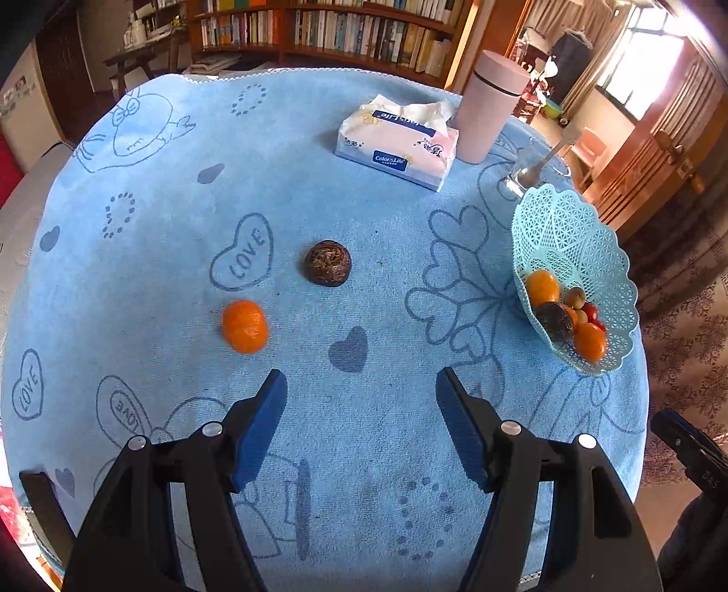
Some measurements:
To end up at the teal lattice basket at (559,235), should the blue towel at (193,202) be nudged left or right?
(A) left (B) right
B
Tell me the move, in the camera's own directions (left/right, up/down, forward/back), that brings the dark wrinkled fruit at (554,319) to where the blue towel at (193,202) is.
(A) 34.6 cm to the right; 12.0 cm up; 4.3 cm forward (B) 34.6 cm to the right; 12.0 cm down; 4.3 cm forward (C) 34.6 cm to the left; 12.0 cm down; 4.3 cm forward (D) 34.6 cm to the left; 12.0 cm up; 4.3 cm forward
D
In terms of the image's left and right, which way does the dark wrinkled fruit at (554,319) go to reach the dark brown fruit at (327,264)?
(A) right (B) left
B
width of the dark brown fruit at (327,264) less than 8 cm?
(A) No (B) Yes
B
